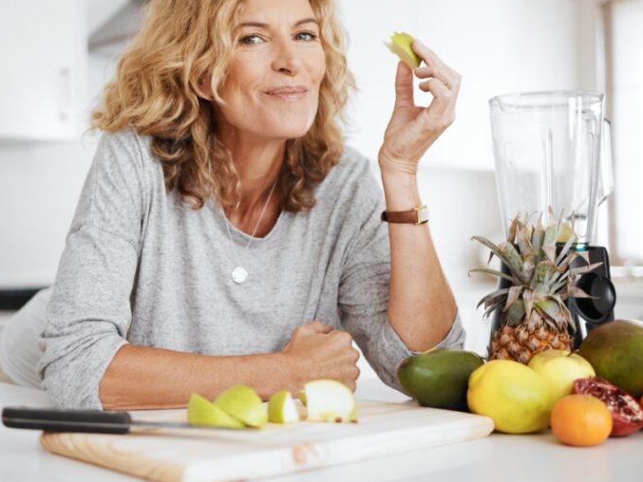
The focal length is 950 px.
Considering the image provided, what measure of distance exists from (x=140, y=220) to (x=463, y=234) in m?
3.65

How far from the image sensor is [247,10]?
1616 millimetres

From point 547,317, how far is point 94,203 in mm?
693

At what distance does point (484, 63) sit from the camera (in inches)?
177

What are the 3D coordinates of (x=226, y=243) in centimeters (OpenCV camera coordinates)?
(-16, 0, 162)

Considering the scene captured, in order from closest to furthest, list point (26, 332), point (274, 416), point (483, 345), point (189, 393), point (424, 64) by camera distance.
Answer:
1. point (274, 416)
2. point (189, 393)
3. point (424, 64)
4. point (26, 332)
5. point (483, 345)

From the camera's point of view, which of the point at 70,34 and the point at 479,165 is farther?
the point at 479,165

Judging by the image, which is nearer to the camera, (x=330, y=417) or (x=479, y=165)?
(x=330, y=417)

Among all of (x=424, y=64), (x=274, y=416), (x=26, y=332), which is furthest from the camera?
(x=26, y=332)

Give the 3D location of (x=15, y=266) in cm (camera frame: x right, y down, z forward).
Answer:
(-117, 10, 357)

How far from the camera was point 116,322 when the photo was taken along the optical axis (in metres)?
1.32

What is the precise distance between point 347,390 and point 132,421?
0.78 feet

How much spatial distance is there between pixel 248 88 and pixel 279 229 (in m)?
0.25

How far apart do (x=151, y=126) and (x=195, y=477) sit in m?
0.94

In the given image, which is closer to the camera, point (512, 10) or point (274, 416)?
point (274, 416)

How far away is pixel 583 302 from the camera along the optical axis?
1.34 metres

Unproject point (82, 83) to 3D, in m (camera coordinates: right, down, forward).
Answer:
(-0.88, -0.58, 3.45)

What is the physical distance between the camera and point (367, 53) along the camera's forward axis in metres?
3.95

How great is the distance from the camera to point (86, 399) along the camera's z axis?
1.21 metres

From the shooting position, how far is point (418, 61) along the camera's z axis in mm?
1441

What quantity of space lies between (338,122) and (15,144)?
193 centimetres

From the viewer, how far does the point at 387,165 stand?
1.56 m

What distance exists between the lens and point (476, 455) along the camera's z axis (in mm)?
938
